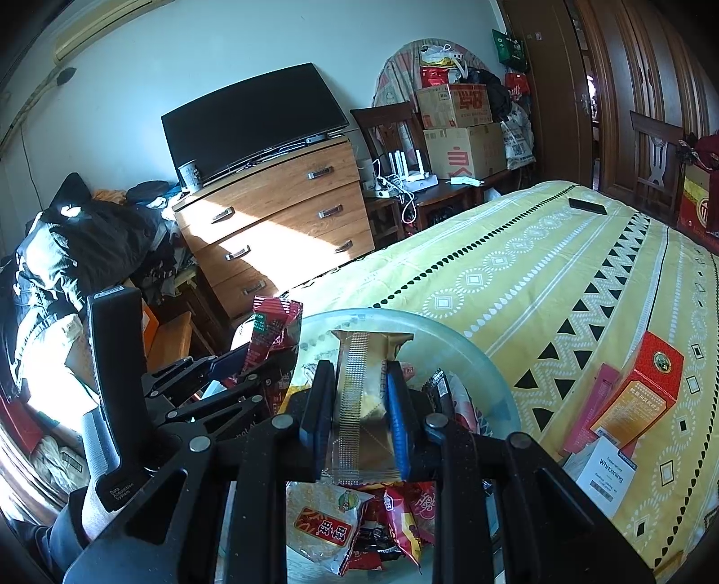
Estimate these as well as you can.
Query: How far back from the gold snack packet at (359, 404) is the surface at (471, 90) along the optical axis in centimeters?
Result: 106.5 centimeters
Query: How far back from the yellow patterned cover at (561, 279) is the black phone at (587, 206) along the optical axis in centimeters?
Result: 21.9 centimeters
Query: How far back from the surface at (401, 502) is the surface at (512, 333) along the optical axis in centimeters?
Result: 26.3 centimeters
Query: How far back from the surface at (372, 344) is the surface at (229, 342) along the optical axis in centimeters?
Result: 103.2 centimeters
